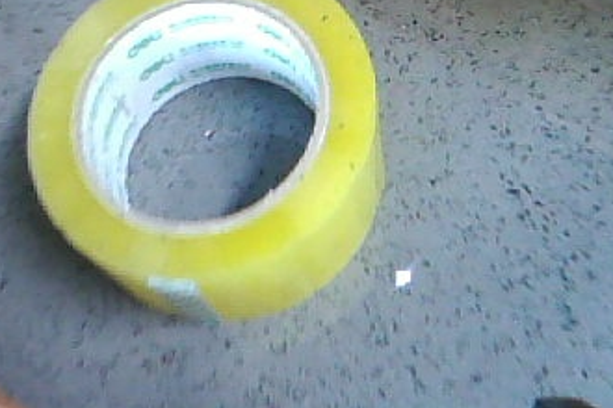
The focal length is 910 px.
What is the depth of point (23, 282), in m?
0.322
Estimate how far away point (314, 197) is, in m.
0.266
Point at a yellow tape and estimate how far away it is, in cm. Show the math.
Pixel: (194, 23)
Endpoints: (28, 155), (376, 125)
Span in the image = sqrt((376 - 28)^2 + (155 - 125)^2) = 349 px
Real span ≈ 11.0 cm
Depth = focal length * real span / span in the image = 910 * 11.0 / 349 = 28.7 cm
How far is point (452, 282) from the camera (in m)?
0.294
